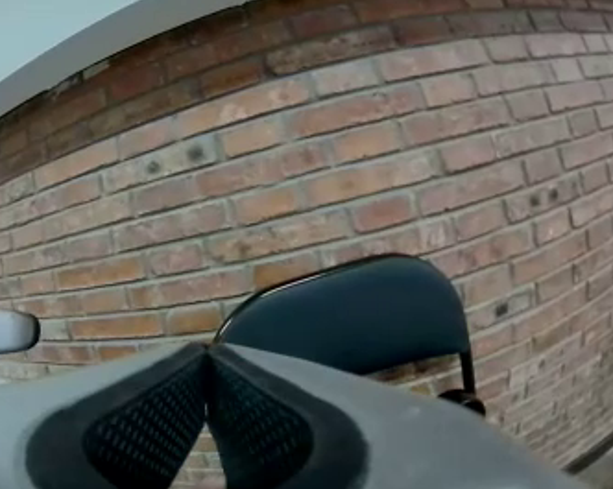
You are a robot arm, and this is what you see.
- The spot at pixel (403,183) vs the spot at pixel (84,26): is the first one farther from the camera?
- yes
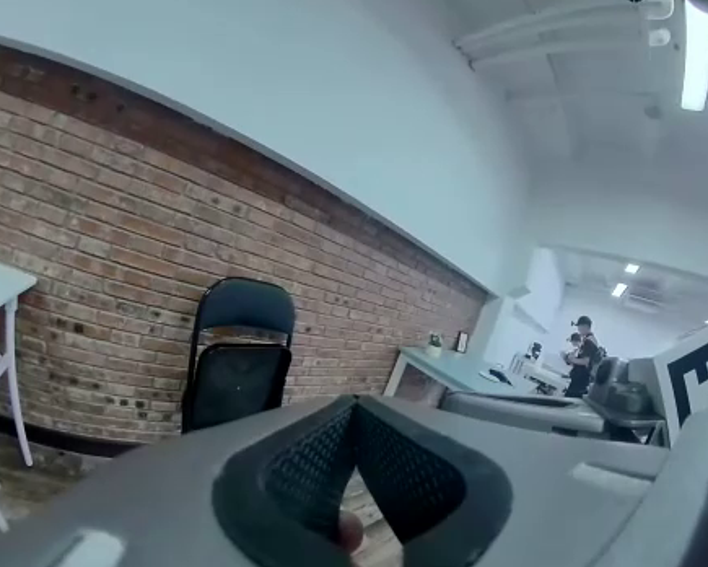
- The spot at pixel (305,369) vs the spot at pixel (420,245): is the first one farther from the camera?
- no
